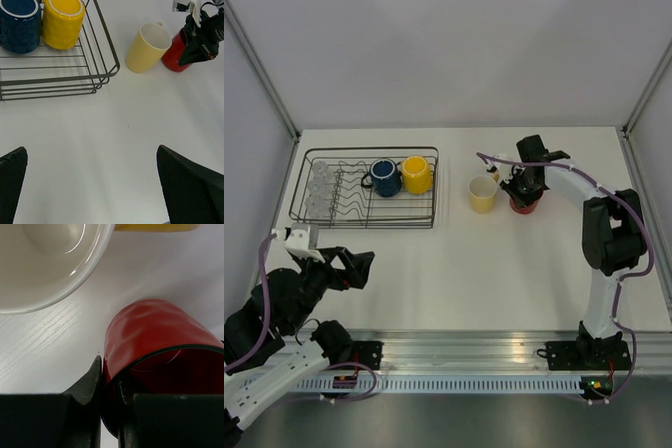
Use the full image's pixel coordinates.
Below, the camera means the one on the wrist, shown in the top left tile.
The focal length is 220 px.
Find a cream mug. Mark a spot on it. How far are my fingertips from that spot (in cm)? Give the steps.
Where the fingertips would meet: pixel (90, 150), depth ≈ 14.9 cm
Cream mug: pixel (148, 47), depth ≈ 47.3 cm
Forward = object depth - fingertip depth = 47.3 - 14.9 = 32.4 cm
Right of the fingertips ≈ 12.2 cm
Down from the fingertips ≈ -18.3 cm
Straight-line distance = √(forward² + right² + down²) = √(32.4² + 12.2² + (-18.3)²) = 39.2 cm
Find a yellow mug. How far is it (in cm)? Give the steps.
Position in the image: (63, 19)
Edges: (42, 20), (82, 20)
Apparent size = 82 - 42 = 40 px
Actual size ≈ 8.0 cm
Depth = focal length × actual size / apparent size = 220 × 8.0 / 40 = 44.0 cm
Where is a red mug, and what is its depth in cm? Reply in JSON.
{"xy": [173, 58], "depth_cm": 56.8}
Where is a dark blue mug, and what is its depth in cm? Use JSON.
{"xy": [19, 21], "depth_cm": 39.0}
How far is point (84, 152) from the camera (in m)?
0.427
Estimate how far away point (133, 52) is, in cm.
51.4
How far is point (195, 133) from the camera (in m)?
0.529
